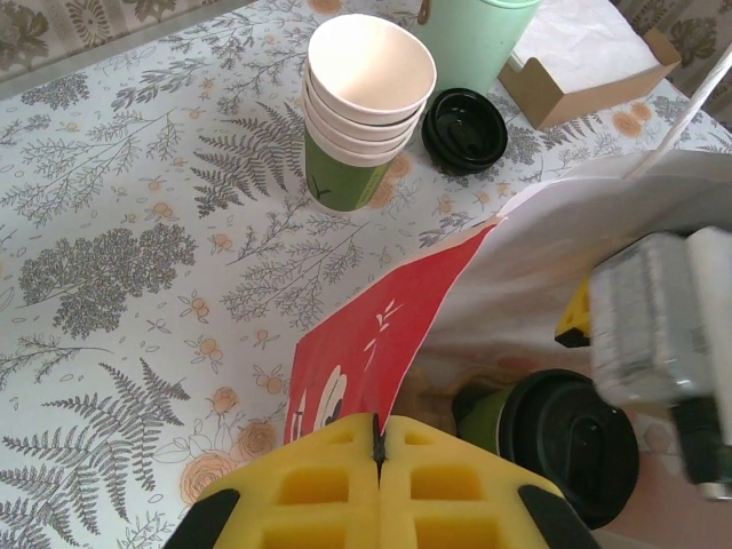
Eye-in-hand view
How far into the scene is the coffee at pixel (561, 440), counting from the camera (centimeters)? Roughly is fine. 23 cm.
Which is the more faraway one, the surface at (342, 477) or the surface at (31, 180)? The surface at (31, 180).
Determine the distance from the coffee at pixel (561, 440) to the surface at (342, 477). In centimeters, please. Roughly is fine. 20 cm.
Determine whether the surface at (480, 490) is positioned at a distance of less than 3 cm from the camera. No.
